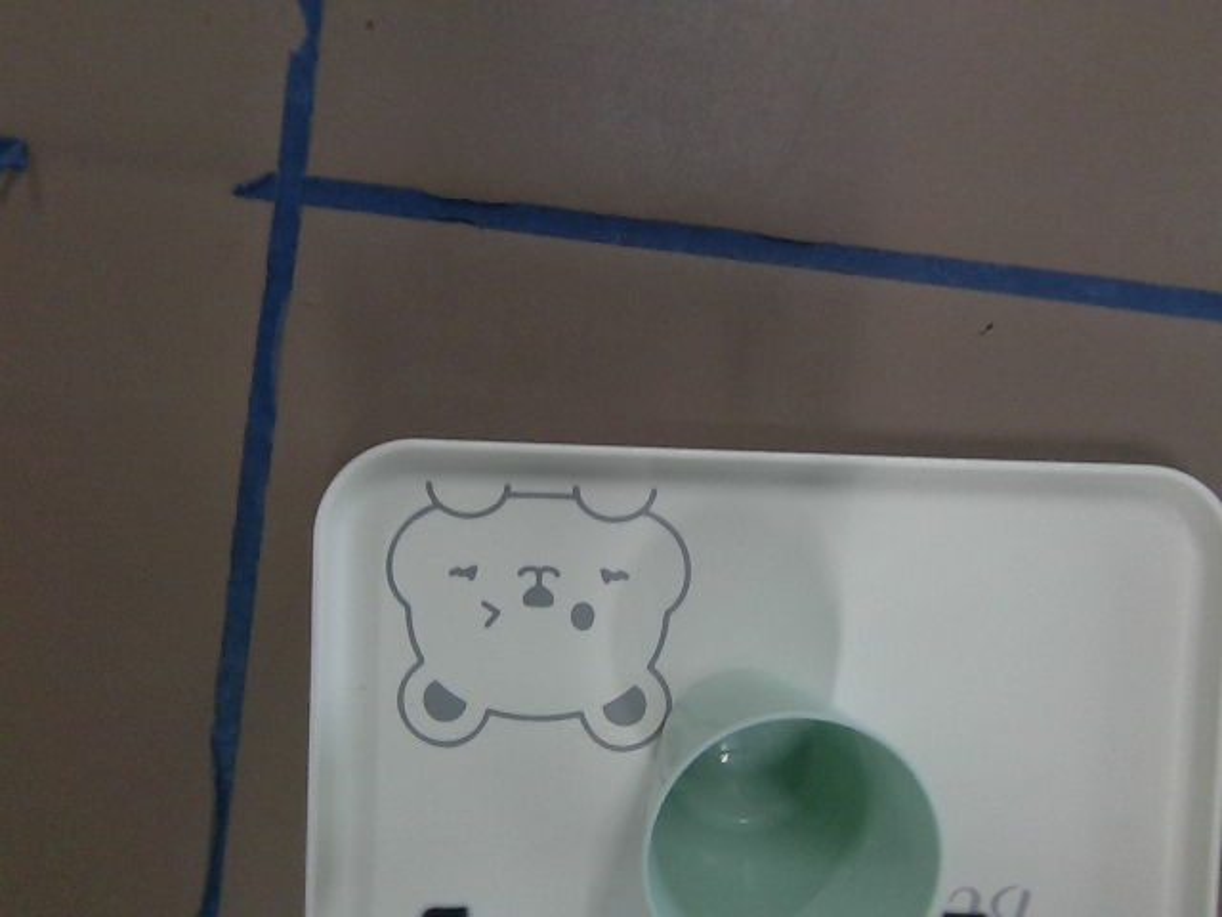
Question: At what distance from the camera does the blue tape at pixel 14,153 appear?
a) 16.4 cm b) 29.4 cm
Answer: b

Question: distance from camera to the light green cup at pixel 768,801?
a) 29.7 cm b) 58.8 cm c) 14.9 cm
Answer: a

